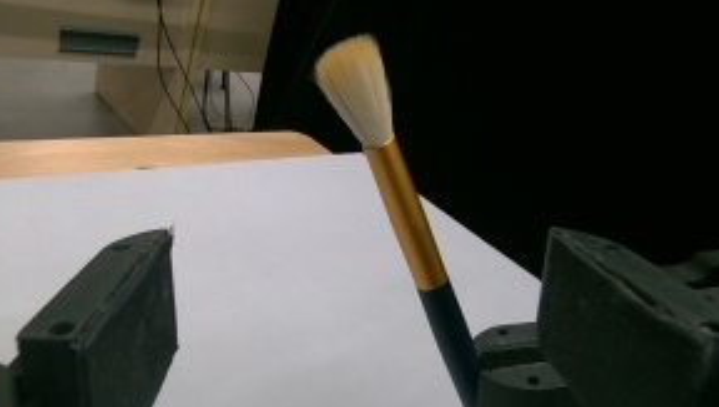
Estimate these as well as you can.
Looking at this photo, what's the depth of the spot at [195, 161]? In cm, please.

52.5 centimetres.

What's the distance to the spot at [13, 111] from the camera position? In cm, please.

164.1 centimetres.

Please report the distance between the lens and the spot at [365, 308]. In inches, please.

15.1 inches.

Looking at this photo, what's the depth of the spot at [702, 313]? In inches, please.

3.0 inches.

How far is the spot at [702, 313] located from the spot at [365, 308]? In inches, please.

12.4 inches.

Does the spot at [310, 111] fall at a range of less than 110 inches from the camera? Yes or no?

Yes.

